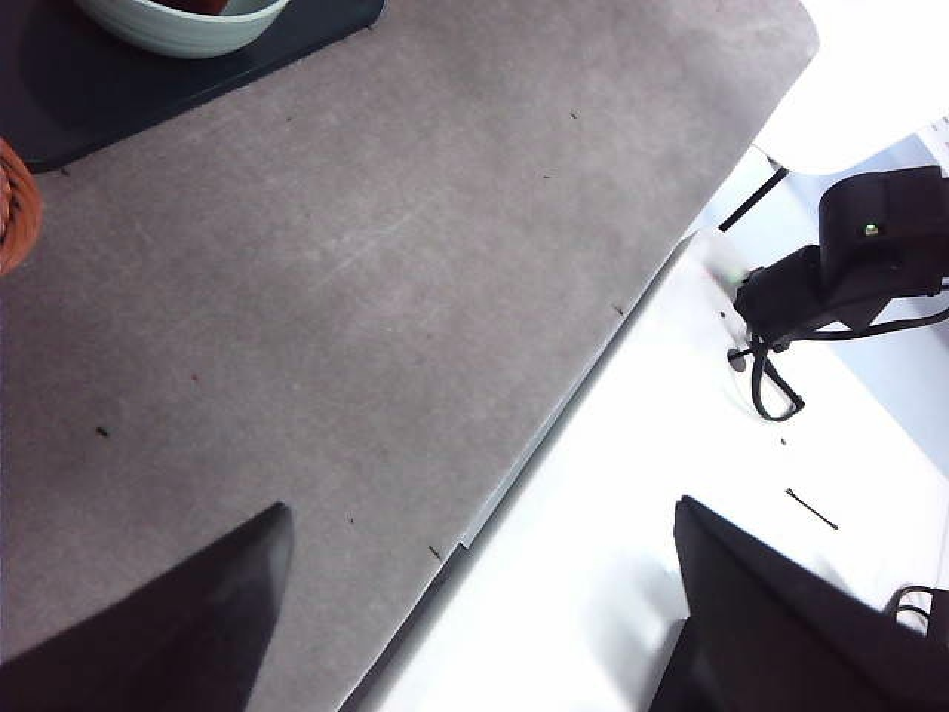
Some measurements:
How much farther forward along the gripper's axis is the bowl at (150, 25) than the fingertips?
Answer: 23.4 cm
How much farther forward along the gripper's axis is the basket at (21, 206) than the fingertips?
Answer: 13.1 cm
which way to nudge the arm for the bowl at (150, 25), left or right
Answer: left
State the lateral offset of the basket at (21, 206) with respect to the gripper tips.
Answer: 16.1 cm left
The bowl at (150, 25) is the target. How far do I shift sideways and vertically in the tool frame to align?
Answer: 15.3 cm left, then 10.4 cm up
